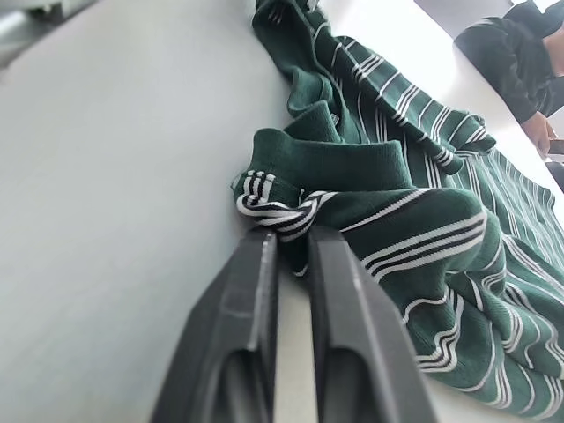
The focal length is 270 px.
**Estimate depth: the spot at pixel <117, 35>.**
about 4.6 inches

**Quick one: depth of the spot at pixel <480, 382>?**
about 4.6 inches

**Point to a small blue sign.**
I don't see any small blue sign in this image.

